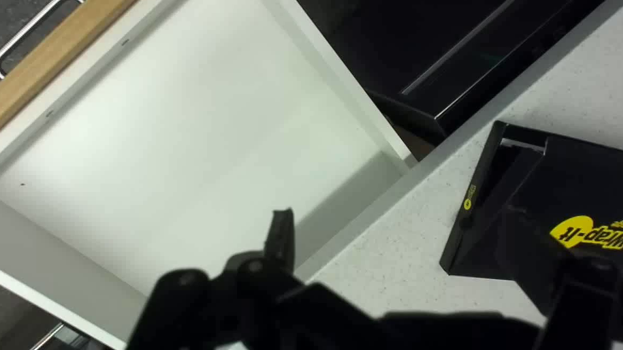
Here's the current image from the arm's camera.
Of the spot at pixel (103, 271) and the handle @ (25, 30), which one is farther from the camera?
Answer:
The farther one is the spot at pixel (103, 271).
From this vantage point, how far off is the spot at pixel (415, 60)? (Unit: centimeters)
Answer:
The spot at pixel (415, 60) sits about 56.2 cm away.
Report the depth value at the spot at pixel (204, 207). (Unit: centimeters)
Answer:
It's 50.4 cm away.
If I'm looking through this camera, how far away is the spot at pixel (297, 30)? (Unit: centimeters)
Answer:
Approximately 39.2 cm.
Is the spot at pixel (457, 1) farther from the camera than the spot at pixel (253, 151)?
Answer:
Yes.
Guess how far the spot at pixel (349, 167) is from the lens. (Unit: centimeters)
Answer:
That's 53.1 cm.
